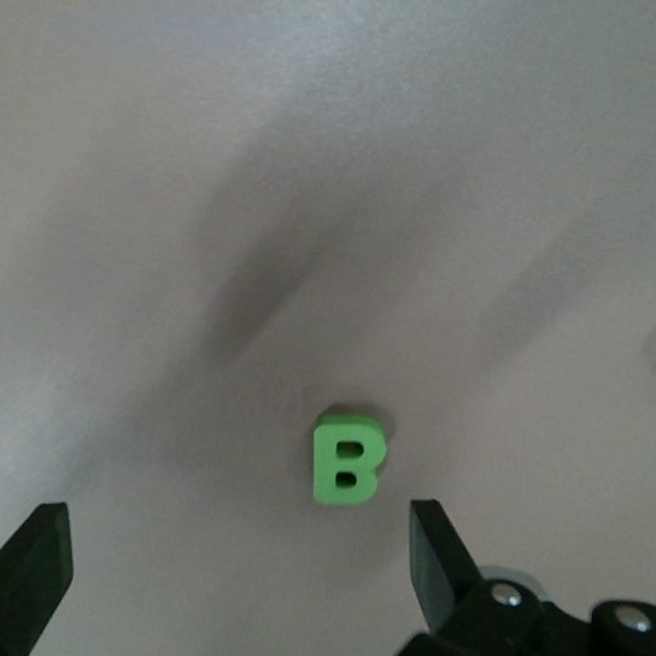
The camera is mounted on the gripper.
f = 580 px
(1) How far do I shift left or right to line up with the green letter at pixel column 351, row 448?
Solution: right 3.7 centimeters
